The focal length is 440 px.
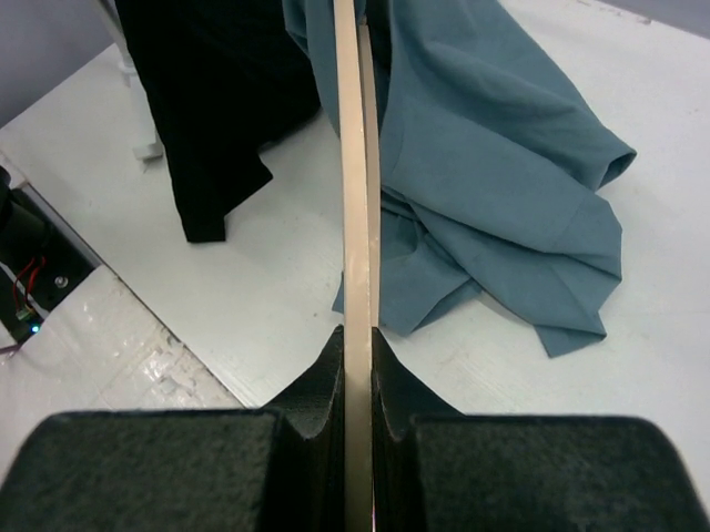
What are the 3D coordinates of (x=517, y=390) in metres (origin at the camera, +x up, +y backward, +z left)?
(-0.110, -0.406, -0.144)

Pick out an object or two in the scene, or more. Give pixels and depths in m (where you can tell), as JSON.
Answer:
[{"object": "t-shirt", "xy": [488, 166], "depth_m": 0.399}, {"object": "hanger", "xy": [356, 166]}]

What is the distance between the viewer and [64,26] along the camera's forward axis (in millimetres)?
681

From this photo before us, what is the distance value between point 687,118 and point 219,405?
2.013ft

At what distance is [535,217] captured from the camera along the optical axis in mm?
403

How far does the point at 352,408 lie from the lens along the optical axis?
0.324ft

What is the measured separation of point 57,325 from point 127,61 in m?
0.39

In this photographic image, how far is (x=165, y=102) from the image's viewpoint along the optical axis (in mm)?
404

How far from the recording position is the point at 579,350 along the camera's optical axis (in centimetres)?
41.4

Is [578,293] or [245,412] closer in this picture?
[245,412]

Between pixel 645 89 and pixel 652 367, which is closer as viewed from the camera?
pixel 652 367

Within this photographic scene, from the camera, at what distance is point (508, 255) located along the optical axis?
1.408 feet

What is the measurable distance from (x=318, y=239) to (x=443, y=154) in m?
0.18

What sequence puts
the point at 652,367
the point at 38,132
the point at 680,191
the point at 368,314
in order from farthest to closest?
1. the point at 38,132
2. the point at 680,191
3. the point at 652,367
4. the point at 368,314

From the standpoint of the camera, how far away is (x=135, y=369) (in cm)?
45.6

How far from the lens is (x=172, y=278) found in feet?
1.65

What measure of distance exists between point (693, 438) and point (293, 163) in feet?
1.64

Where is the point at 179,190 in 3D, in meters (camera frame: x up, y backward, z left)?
(0.090, -0.471, 0.200)
